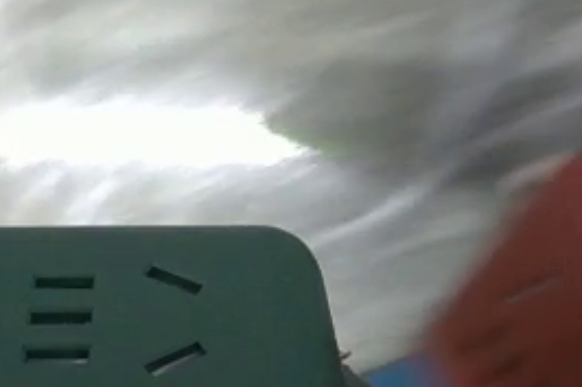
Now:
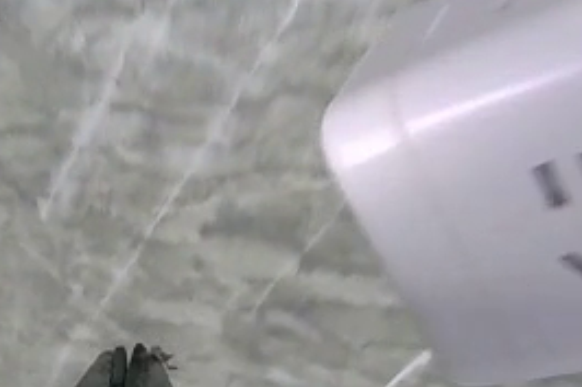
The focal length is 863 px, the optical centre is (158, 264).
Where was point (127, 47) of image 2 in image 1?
out of view
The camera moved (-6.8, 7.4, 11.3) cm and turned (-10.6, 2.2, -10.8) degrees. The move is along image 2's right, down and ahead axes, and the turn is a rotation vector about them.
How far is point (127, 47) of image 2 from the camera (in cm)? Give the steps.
Same point in image 1: out of view, so can't triangulate
Depth ≈ 20.5 cm
